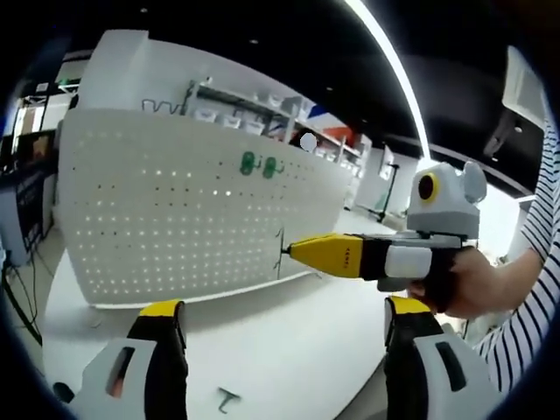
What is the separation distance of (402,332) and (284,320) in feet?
1.254

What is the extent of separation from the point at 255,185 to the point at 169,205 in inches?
6.60

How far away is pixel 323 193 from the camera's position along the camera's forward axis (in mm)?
503

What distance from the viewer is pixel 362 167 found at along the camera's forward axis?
467.8 centimetres

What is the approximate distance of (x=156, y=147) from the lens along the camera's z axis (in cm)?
21.6

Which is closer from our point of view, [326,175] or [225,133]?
[225,133]

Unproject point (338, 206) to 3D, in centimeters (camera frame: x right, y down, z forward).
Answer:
(17.8, -2.3, 58.2)

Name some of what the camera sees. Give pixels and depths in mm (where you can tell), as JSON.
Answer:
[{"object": "small loose metal hook", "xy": [227, 401]}, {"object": "white table", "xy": [289, 341], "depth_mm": 327}, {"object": "hook assembly", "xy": [281, 254]}, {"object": "striped sleeve", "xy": [525, 324]}, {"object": "white perforated mounting plate", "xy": [175, 210], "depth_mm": 273}]

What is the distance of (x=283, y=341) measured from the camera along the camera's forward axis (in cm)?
32.4

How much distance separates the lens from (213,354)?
24.9cm

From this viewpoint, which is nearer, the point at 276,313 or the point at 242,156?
the point at 242,156

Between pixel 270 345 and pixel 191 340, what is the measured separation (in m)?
0.158

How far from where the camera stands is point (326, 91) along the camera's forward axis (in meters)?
2.896

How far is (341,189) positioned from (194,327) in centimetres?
54.4

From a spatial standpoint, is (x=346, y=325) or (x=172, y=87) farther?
(x=172, y=87)

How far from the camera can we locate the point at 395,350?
0.054 meters

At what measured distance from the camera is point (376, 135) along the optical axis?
434.9 cm

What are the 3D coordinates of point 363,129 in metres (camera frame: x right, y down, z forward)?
(2.127, -2.244, 4.217)
